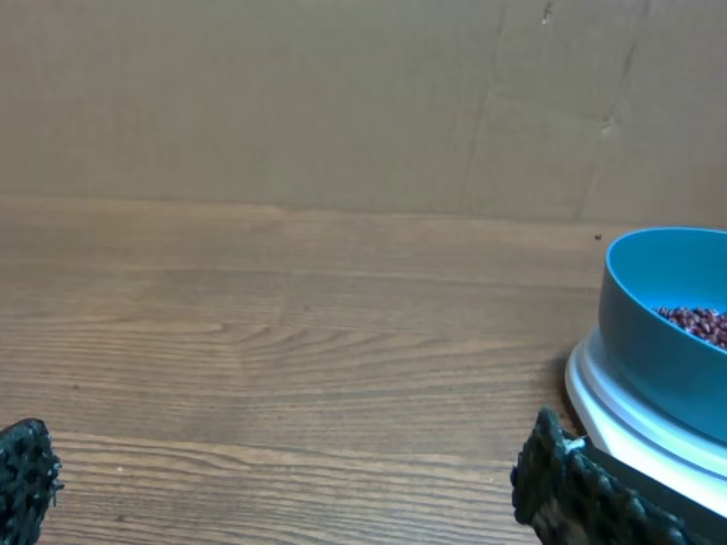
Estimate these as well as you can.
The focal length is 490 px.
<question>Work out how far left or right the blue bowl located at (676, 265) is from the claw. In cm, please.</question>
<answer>26.9 cm to the right</answer>
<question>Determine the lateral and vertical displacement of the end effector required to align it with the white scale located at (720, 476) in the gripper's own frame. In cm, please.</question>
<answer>22.4 cm to the right, then 13.7 cm down</answer>
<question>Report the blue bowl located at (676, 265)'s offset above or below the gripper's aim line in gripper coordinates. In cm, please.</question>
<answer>7.4 cm down</answer>
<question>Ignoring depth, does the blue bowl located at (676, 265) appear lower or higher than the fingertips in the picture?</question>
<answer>Higher</answer>
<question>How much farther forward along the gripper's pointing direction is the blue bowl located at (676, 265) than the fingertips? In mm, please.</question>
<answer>About 242 mm</answer>
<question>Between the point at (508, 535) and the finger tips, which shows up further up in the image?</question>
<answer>The finger tips</answer>
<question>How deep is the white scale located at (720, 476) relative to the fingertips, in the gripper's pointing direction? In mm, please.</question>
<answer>About 114 mm</answer>
